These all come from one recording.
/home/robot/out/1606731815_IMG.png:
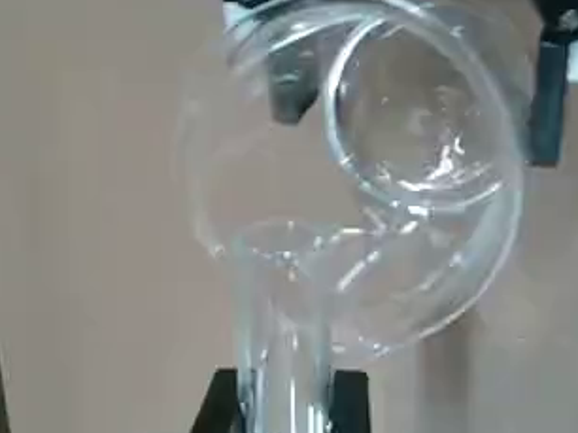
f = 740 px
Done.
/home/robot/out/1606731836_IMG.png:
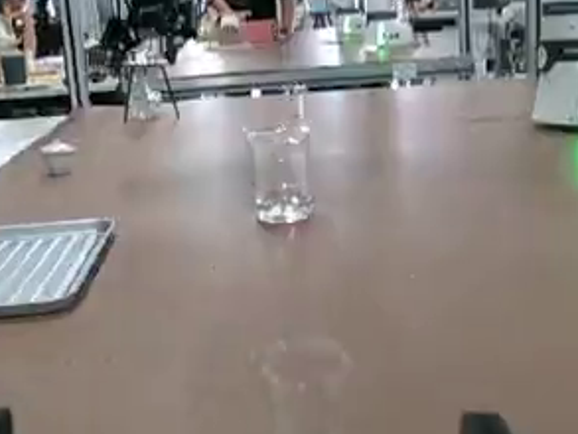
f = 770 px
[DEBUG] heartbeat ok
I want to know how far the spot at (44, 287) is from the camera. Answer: ~70.8 cm
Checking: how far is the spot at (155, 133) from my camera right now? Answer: ~150.9 cm
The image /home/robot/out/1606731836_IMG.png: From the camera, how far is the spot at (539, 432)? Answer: ~44.3 cm
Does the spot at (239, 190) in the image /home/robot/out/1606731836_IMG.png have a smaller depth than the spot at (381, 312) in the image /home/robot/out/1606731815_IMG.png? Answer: nope
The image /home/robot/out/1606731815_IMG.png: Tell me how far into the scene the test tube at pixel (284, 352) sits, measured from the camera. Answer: ~15.4 cm
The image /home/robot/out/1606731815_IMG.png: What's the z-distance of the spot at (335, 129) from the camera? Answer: ~23.4 cm
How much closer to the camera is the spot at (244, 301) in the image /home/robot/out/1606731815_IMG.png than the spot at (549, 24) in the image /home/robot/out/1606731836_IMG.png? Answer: 109.0 cm
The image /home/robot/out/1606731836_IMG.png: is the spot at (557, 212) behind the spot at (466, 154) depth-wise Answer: nope
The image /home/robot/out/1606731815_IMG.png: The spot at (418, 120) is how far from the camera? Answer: ~23.9 cm
